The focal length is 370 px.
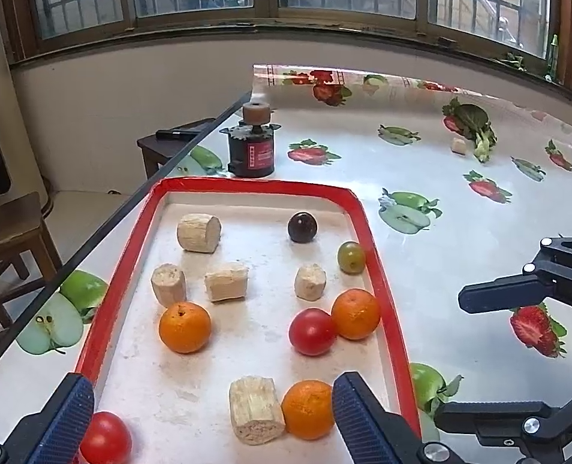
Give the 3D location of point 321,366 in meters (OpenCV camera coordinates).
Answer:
(0.027, 0.092, 0.244)

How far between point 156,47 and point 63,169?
97.2 cm

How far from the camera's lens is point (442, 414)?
144mm

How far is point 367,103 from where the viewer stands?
0.70 meters

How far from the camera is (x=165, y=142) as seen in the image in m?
1.30

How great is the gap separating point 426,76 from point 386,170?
105.4 centimetres

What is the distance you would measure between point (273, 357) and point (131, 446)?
113 millimetres

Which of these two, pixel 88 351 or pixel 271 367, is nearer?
pixel 88 351

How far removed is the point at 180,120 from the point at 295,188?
1398mm

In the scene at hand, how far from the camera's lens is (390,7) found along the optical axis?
1354mm

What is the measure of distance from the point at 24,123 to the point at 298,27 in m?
1.60

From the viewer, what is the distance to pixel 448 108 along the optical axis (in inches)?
27.09

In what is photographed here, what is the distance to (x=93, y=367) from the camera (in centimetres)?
20.4

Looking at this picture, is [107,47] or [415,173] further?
[107,47]

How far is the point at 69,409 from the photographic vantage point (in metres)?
0.08

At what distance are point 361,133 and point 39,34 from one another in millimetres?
1980

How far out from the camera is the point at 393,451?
0.249ft

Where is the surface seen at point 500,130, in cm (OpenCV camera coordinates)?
(46.3, -22.3, 67.1)

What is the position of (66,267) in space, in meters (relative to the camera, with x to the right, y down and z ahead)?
(-0.201, 0.030, 0.298)

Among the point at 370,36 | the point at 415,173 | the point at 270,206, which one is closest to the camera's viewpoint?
the point at 270,206

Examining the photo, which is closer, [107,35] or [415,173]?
[415,173]

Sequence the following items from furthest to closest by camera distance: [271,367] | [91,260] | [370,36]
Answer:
[370,36] → [91,260] → [271,367]

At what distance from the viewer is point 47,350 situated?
0.729 feet
